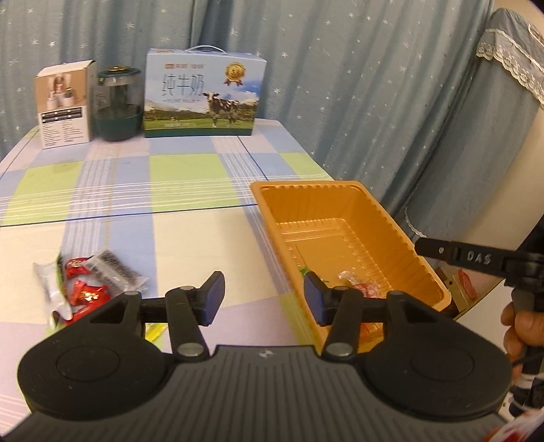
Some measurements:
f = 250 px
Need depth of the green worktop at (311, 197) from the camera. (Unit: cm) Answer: I can't find the green worktop in this picture.
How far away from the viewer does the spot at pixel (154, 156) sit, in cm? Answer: The depth at the spot at pixel (154, 156) is 48.7 cm.
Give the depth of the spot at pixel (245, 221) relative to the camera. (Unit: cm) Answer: The range from the camera to the spot at pixel (245, 221) is 40.6 cm.
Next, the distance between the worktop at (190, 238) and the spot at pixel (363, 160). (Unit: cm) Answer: The distance of the worktop at (190, 238) from the spot at pixel (363, 160) is about 104.3 cm.
